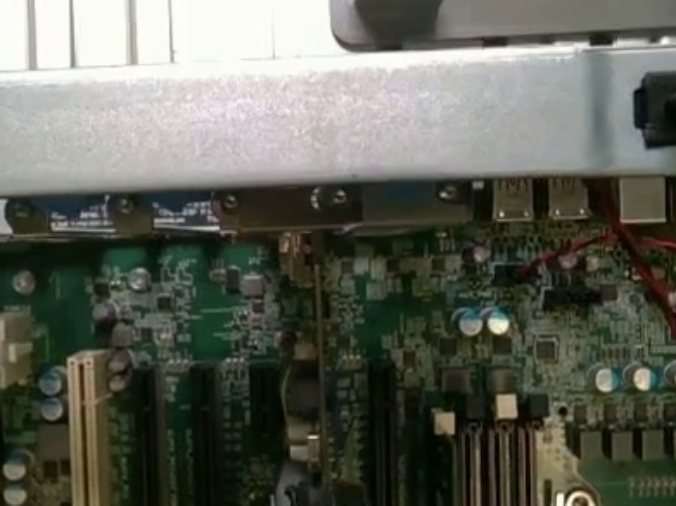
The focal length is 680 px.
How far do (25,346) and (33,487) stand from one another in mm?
54

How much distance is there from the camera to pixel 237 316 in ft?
0.784

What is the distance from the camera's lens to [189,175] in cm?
8.8

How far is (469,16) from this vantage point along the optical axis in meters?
0.257

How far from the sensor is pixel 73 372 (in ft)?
0.731

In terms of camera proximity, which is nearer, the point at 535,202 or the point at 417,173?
the point at 417,173

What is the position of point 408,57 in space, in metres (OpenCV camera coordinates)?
(0.009, -0.025, 0.089)

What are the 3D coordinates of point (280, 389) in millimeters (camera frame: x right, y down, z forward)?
(-20, 47, 235)

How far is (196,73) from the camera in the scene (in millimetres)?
87

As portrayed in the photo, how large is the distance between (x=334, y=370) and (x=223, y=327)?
4.2cm

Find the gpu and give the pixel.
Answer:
[318,346]

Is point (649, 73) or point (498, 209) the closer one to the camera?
point (649, 73)

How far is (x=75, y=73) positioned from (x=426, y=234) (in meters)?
0.169

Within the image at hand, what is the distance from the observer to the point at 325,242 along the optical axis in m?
0.240

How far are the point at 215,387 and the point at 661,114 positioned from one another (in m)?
0.179

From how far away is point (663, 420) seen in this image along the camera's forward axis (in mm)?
246

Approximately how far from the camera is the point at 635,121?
0.092 meters
